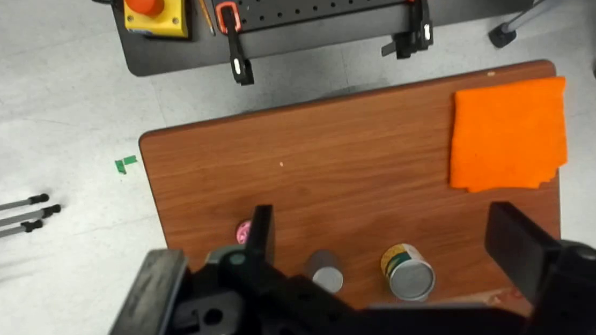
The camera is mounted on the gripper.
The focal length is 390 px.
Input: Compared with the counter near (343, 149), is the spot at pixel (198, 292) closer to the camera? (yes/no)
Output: yes
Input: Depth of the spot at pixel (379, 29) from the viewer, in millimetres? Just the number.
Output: 526
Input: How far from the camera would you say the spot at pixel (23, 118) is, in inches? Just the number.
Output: 50.8
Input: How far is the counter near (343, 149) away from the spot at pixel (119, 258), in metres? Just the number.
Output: 1.139
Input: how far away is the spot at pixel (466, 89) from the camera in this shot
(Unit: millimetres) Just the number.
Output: 515
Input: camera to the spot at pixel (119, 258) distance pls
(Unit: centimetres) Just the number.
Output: 139.6
